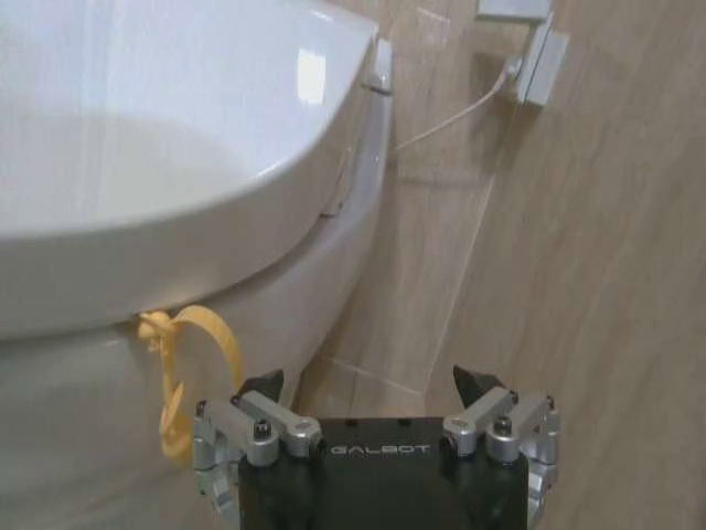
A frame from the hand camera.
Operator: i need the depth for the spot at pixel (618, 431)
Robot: ~28.1 centimetres
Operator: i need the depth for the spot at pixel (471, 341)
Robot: ~63.2 centimetres
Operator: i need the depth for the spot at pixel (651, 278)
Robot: ~28.8 centimetres
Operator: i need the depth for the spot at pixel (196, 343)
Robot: ~22.3 centimetres
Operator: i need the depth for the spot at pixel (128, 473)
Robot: ~23.3 centimetres
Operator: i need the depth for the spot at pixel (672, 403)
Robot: ~24.3 centimetres
